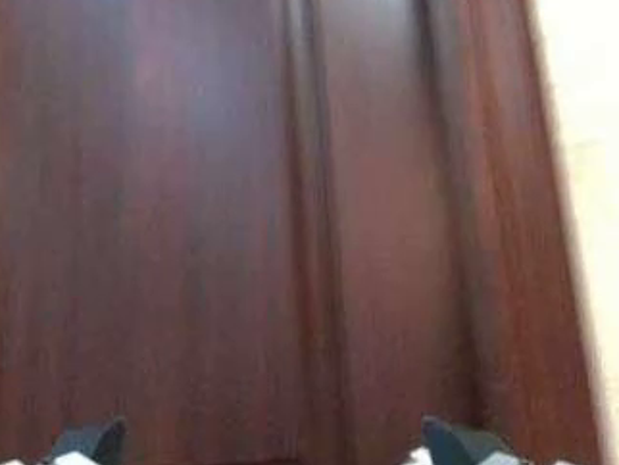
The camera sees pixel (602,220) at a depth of 0.48 m.
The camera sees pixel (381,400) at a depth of 0.53 m.
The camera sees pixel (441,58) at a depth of 0.58 m.
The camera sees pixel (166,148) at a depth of 0.50 m.
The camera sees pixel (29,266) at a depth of 0.43 m.
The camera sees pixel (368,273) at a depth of 0.54 m.
